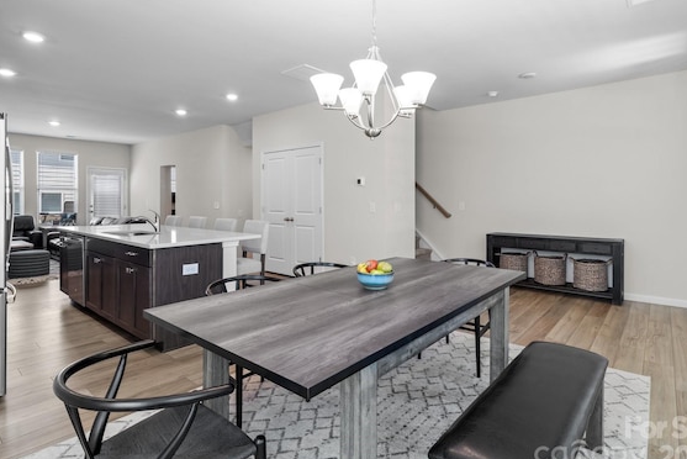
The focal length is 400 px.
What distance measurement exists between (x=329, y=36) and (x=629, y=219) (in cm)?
400

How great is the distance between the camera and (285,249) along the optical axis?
251 inches

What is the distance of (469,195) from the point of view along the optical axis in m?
5.94

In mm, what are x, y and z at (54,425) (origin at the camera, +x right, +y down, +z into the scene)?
(-1559, 1057, 2216)

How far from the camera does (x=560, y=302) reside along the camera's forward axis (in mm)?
4494

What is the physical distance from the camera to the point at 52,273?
21.7ft

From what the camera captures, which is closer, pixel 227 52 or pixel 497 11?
pixel 497 11

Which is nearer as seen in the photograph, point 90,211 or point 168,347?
point 168,347

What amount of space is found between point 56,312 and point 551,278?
223 inches

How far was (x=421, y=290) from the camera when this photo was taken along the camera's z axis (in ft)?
6.64

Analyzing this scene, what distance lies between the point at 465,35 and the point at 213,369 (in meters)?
3.16

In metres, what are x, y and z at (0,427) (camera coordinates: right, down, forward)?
(-1.82, 1.05, 2.19)

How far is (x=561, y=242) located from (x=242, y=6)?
14.0ft

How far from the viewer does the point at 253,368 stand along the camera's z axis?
1163 mm

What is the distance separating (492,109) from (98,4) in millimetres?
4743

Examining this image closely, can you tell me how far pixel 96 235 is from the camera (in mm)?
3846

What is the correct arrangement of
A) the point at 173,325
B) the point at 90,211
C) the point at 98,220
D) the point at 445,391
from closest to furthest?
the point at 173,325 < the point at 445,391 < the point at 98,220 < the point at 90,211

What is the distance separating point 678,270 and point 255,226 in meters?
4.78

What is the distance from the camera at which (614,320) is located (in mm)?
3856

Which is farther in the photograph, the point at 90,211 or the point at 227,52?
the point at 90,211

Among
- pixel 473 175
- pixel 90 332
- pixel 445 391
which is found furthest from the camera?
pixel 473 175

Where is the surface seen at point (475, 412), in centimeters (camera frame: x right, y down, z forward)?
(46, 63, 136)

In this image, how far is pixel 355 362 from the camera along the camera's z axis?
1.16 metres
